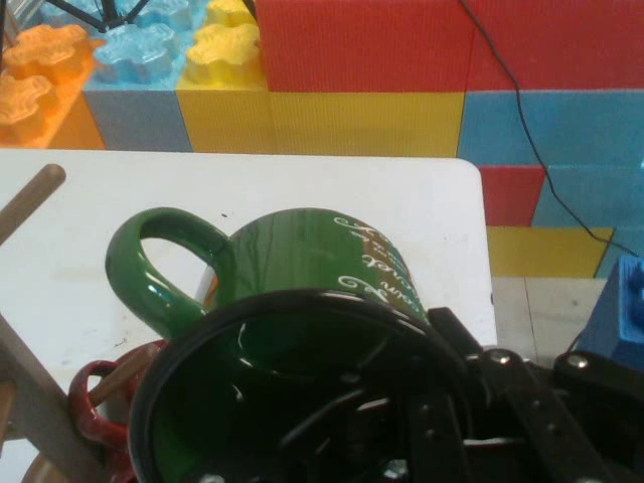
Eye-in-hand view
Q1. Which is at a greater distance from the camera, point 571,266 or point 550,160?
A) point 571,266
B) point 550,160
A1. A

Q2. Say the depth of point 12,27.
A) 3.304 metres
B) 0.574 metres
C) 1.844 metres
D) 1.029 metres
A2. D

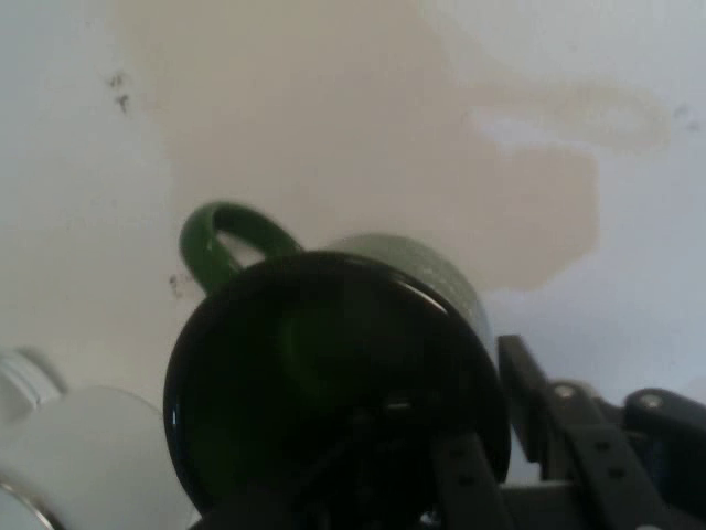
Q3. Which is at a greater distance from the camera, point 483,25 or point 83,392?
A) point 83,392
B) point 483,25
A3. A

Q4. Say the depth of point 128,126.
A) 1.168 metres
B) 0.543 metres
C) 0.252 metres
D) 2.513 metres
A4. C

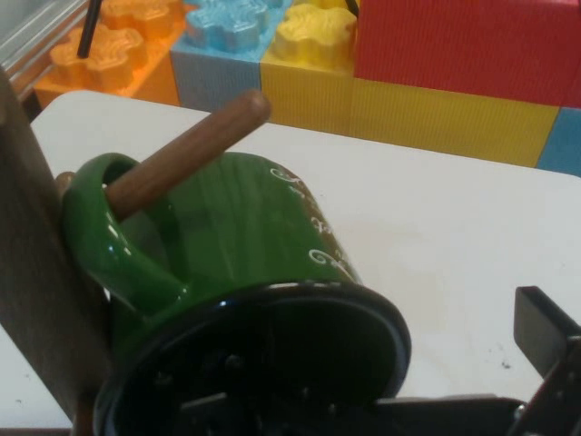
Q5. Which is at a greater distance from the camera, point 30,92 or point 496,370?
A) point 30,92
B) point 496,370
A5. A

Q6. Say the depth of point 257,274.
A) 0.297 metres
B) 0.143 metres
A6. B

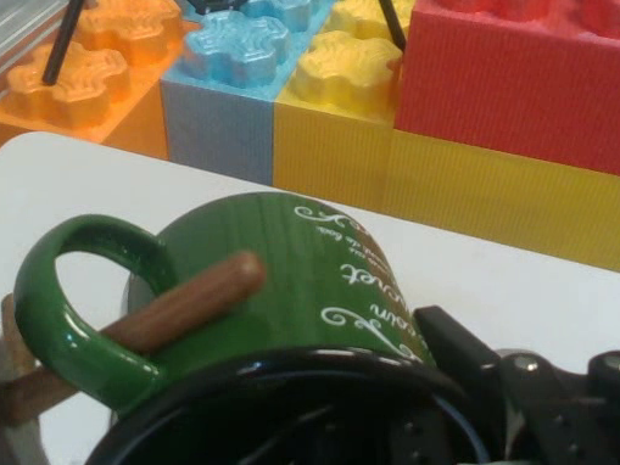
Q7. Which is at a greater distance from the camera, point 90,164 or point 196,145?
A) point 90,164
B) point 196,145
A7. B

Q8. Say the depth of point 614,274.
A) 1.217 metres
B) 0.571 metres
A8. B

